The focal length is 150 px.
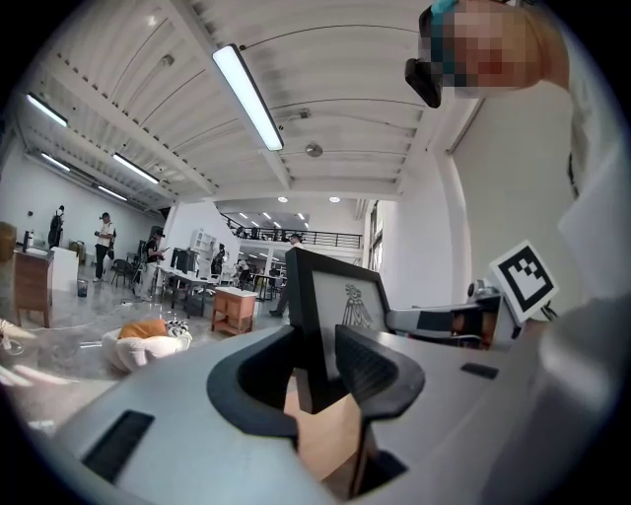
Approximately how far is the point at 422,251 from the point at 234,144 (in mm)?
2973

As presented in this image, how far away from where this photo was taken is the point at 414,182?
173.2 cm

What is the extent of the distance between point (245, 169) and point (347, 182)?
74.49 inches

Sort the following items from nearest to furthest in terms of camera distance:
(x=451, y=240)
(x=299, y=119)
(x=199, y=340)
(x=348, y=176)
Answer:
1. (x=451, y=240)
2. (x=299, y=119)
3. (x=199, y=340)
4. (x=348, y=176)

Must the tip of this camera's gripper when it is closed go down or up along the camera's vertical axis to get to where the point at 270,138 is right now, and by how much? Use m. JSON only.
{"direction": "up", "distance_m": 1.312}

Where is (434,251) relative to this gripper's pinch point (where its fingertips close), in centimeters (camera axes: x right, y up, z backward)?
(118.5, 6.8, -116.0)

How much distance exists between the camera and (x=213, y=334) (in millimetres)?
1962

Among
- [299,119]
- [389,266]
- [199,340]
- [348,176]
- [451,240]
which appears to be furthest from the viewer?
[389,266]

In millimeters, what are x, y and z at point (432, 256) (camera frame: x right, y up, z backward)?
(1195, -46, -1301)

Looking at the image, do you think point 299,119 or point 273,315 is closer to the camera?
point 299,119

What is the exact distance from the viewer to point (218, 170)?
2.406 m

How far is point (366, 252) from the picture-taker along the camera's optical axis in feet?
17.749

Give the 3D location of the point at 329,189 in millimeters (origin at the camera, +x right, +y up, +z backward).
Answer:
(241, 1079, -2442)

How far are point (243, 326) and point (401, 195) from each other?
3491 millimetres

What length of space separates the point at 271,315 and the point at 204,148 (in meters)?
3.503

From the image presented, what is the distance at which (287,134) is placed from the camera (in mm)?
1645

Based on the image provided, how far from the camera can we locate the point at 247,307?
2222 millimetres

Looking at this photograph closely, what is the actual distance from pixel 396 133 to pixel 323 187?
140.3cm

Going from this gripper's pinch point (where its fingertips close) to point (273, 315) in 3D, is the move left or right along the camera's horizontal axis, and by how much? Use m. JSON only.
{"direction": "left", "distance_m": 0.974}

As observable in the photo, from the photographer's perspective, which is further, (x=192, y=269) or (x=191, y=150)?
(x=192, y=269)

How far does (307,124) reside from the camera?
1.482 metres

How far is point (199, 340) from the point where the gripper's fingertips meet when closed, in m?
2.613

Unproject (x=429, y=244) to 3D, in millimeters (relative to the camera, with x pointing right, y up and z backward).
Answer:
(1221, 90, -1375)

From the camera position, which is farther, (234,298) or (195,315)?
(195,315)

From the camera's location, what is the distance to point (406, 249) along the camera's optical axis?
200.6 cm

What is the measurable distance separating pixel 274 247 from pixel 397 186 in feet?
14.998

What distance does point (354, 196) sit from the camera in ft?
8.183
